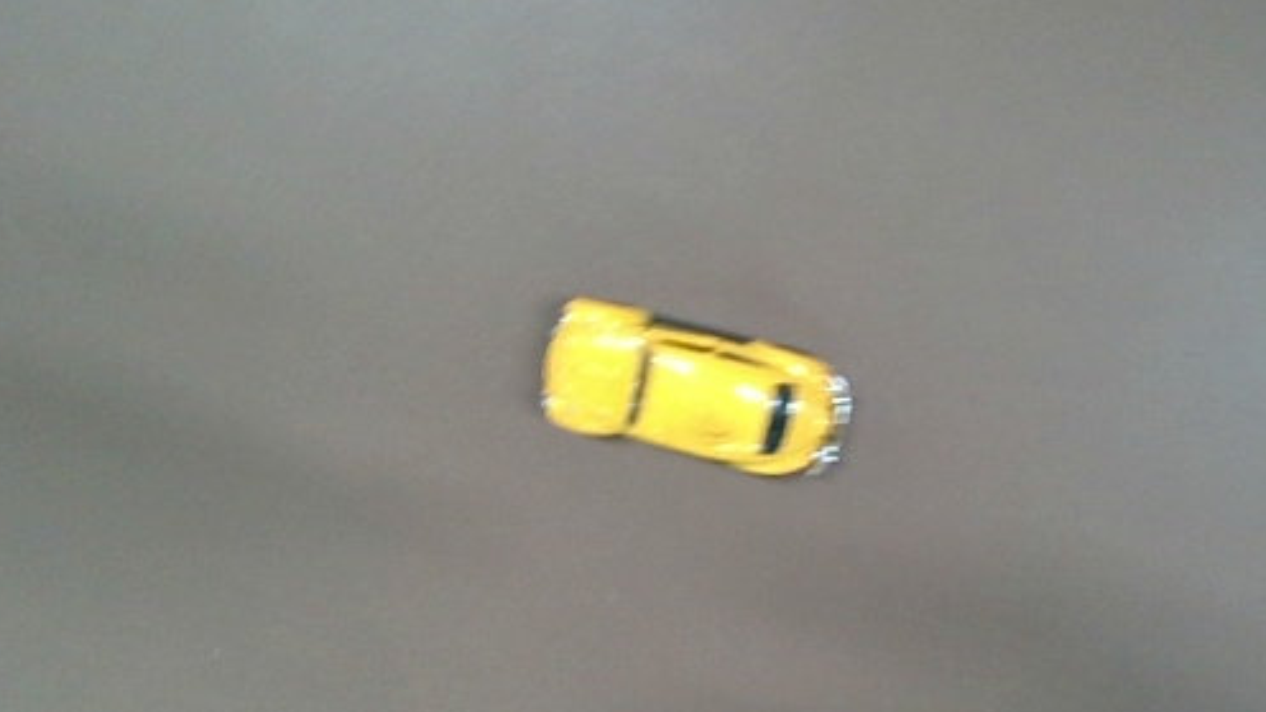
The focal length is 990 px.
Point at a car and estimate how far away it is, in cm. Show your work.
Position in the image: (698, 386)
Edges: (544, 356), (847, 427)
Apparent span = √((847 - 544)² + (427 - 356)²) = 311 px
Actual span ≈ 11.3 cm
Distance from the camera = focal length × actual span / apparent span = 990 × 11.3 / 311 = 36.0 cm
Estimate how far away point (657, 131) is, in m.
0.356
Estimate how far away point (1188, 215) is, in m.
0.347
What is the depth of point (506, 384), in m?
0.381
